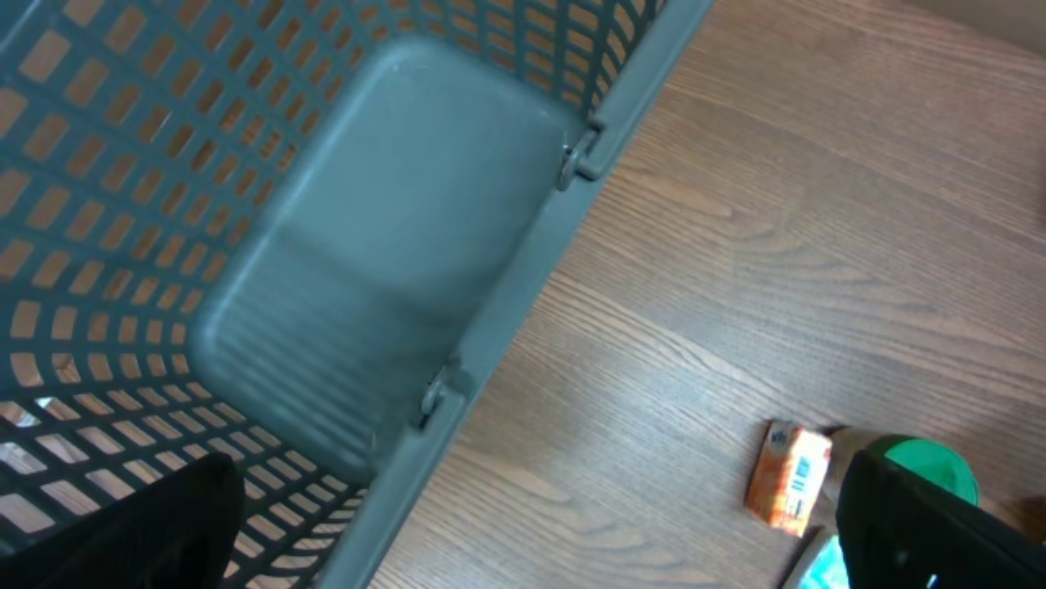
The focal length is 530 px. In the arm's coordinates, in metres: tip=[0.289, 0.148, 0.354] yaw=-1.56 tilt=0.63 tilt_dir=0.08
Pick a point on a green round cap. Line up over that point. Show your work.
Green round cap: at (924, 457)
Spot straight below the gripper: (543, 410)
Gap right in the image ~ 0.255 m
Gap up in the image ~ -0.024 m
Image right, in the arm's axes = (cos(yaw), sin(yaw)) = (cos(-1.56), sin(-1.56)) = (0.011, -1.000)
Image up, in the arm's axes = (-sin(yaw), cos(yaw)) = (1.000, 0.011)
Move = gap right * image right + gap up * image up = 0.255 * (0.011, -1.000) + (-0.024) * (1.000, 0.011) = (-0.021, -0.255) m
Goal = tip + move = (0.289, 0.148) + (-0.021, -0.255) = (0.268, -0.107) m
Length of the move = sqrt((-0.021)**2 + (-0.255)**2) = 0.256 m
Lined up already (within 0.02 m)? 0.256 >= 0.02, so no
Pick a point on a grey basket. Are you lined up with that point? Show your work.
Grey basket: at (288, 220)
Spot straight below the gripper: (543, 410)
Gap right in the image ~ -0.223 m
Gap up in the image ~ 0.160 m
Image right, in the arm's axes = (cos(yaw), sin(yaw)) = (cos(-1.56), sin(-1.56)) = (0.011, -1.000)
Image up, in the arm's axes = (-sin(yaw), cos(yaw)) = (1.000, 0.011)
Move = gap right * image right + gap up * image up = -0.223 * (0.011, -1.000) + 0.160 * (1.000, 0.011) = (0.158, 0.225) m
Goal = tip + move = (0.289, 0.148) + (0.158, 0.225) = (0.447, 0.373) m
Length of the move = sqrt(0.158**2 + 0.225**2) = 0.275 m
Lined up (within 0.02 m)? 0.275 >= 0.02, so no
